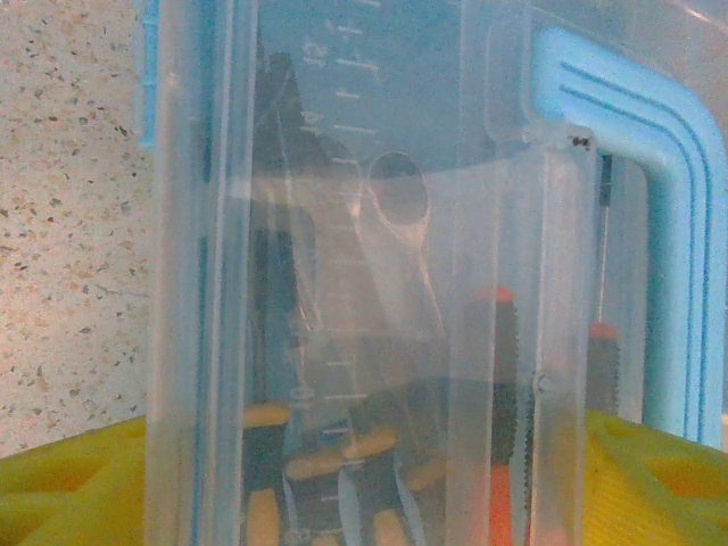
Q: So how far is the surface at (121, 110) from the surface at (615, 504) in millimetres?
A: About 188 mm.
Q: What's the as-the-crow-flies distance from the surface at (92, 166) to the surface at (81, 489) in millimetres?
A: About 136 mm apart.
Q: I'd like the distance from the camera to the surface at (92, 166). I need it in millimetres.
A: I'd estimate 162 mm.
Q: Work out how far the surface at (110, 528) is from the camera's viewpoint. I need it in millimetres.
A: Somewhere near 67 mm.
